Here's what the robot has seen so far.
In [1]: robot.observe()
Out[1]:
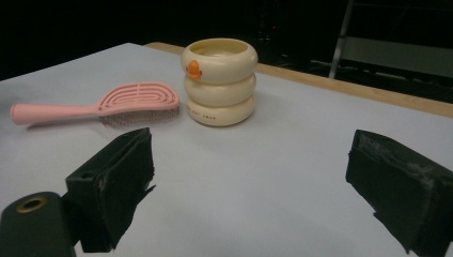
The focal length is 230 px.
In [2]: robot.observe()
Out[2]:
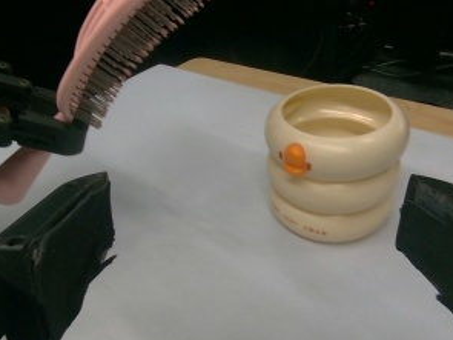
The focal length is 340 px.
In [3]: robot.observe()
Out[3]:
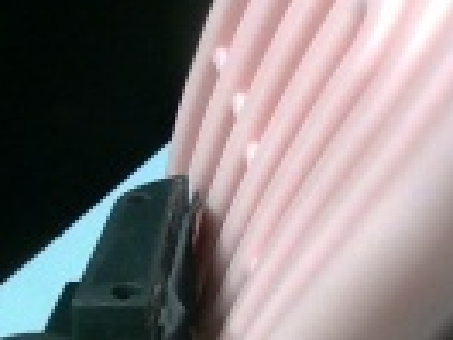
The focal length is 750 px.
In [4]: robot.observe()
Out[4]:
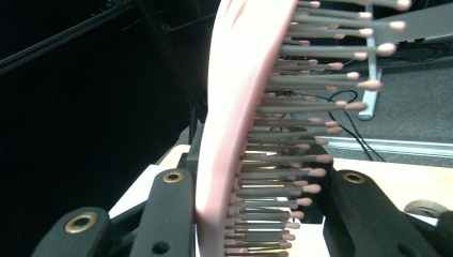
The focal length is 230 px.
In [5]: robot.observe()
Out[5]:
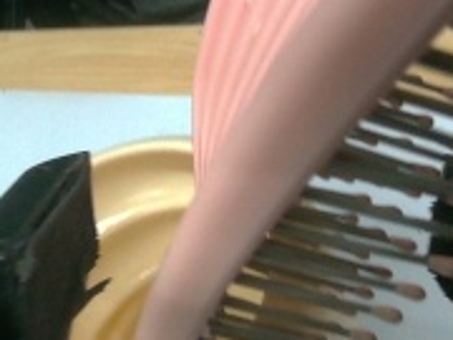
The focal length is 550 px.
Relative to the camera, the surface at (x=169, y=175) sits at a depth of 16 cm.
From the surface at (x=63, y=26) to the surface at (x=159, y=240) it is 142 cm.
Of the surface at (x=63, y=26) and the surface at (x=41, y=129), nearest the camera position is the surface at (x=41, y=129).
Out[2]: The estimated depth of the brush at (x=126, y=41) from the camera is 17 cm.
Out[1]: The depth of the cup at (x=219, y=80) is 28 cm.
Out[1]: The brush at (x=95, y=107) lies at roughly 33 cm from the camera.
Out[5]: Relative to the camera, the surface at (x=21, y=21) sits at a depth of 141 cm.
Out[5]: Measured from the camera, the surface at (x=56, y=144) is 33 cm away.
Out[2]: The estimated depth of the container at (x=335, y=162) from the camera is 22 cm.
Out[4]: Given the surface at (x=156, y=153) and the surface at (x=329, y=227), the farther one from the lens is the surface at (x=156, y=153).
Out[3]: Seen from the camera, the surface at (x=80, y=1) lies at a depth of 114 cm.
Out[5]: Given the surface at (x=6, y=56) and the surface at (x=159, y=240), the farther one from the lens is the surface at (x=6, y=56).
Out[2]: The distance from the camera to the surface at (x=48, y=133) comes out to 21 cm.
